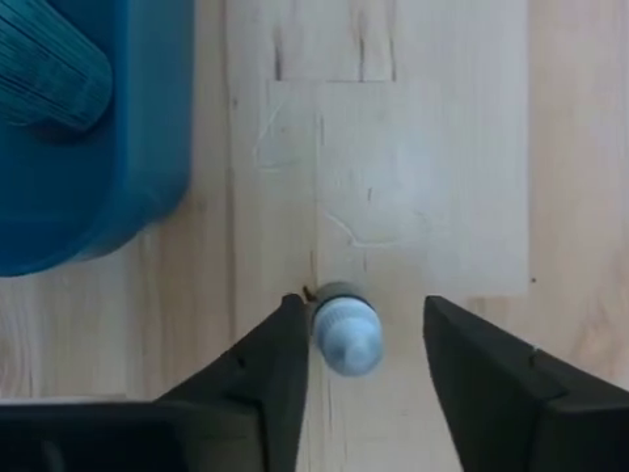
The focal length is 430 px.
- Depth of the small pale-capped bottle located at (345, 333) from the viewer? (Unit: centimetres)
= 9.6
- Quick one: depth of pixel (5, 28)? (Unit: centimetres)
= 8.2
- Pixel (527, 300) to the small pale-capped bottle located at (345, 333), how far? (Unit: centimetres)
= 7.9
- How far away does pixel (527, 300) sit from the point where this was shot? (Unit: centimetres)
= 14.1
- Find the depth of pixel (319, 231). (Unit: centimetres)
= 13.8
